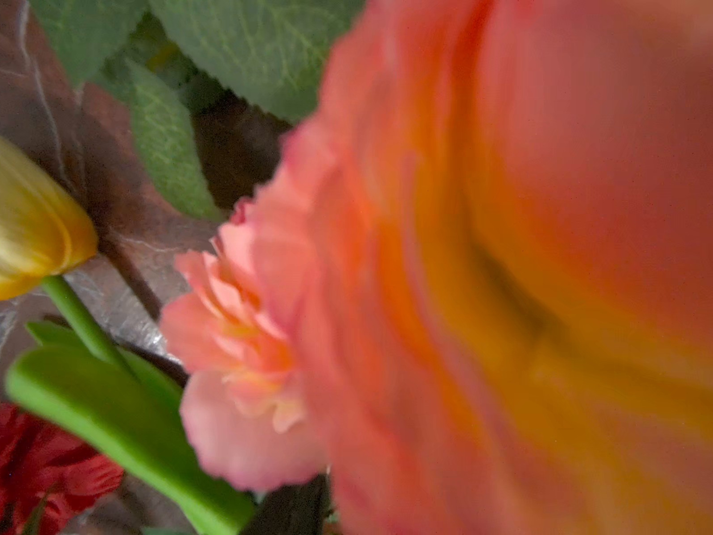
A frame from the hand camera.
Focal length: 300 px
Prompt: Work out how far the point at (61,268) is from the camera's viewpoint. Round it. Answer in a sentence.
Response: The point at (61,268) sits 9 centimeters from the camera.

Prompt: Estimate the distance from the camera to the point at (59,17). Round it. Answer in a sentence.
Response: Looking through the camera, the point at (59,17) is about 7 centimeters away.

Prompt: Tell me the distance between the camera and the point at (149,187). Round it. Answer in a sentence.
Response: The point at (149,187) is at a depth of 10 centimeters.

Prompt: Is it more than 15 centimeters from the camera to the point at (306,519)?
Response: No

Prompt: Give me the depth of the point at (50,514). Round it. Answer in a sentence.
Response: The scene depth at the point at (50,514) is 11 centimeters.

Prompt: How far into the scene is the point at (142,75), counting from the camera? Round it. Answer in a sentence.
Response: Measured from the camera, the point at (142,75) is 7 centimeters away.

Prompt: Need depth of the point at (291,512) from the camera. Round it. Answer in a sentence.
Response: As far as I can tell, the point at (291,512) is 6 centimeters from the camera.

